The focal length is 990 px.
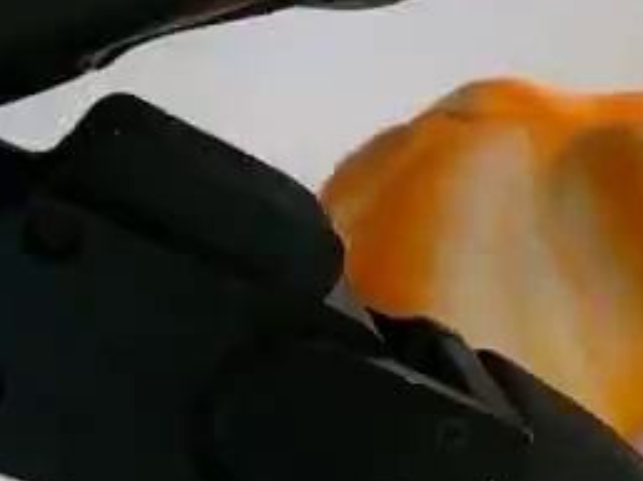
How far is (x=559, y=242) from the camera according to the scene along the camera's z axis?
0.16 meters

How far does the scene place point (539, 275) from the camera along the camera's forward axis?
158 mm

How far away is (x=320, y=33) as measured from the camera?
37.6 cm

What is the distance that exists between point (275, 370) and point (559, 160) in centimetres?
9.1

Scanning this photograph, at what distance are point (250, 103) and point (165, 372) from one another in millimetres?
274

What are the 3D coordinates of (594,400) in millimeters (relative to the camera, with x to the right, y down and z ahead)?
(44, 26, 155)

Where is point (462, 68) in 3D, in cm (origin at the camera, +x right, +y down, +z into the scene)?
(4.4, -5.4, 30.5)

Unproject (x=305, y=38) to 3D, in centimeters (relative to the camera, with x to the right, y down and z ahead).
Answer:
(-0.6, -7.7, 37.8)

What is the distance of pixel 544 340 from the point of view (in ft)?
0.51

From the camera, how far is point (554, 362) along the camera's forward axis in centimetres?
15.4

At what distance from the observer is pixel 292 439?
0.09m

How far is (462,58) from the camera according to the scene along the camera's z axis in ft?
1.01

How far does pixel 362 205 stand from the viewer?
177 mm

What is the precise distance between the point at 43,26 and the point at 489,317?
0.347 ft

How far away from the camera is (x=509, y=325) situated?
0.16m
